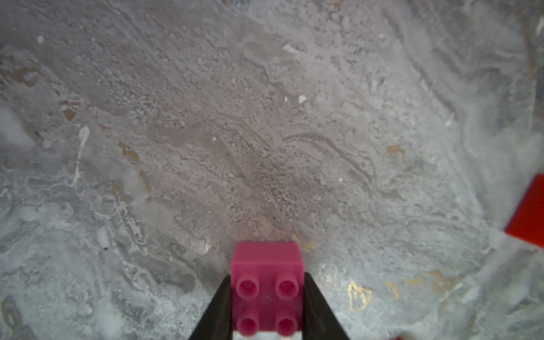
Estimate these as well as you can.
If I'm looking through this camera, how far away is the surface at column 442, row 226? Reply in plain English.
Answer: 9.6 centimeters or so.
Less than 5.8 centimeters from the camera: is that where the surface at column 151, row 155 is? Answer yes or no.
Answer: no
Find the real distance, not the image one, between the surface at column 211, row 72 and the surface at column 267, row 280. Reply in plain English.
Answer: Close to 8.9 centimeters.
